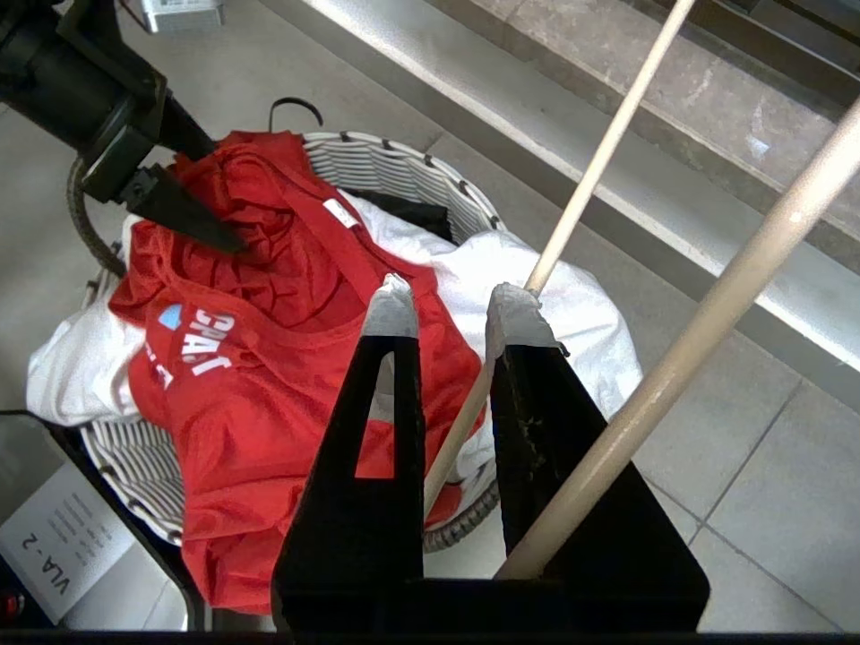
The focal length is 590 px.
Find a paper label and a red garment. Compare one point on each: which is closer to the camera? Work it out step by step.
Paper label: at (64, 538), depth ~ 51.0 cm
Red garment: at (251, 316), depth ~ 38.5 cm
Depths: 38.5 < 51.0
Answer: red garment
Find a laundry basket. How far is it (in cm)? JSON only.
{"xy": [362, 162], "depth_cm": 51.9}
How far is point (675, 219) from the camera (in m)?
0.684
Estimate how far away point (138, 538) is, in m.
0.509
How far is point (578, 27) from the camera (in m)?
0.579
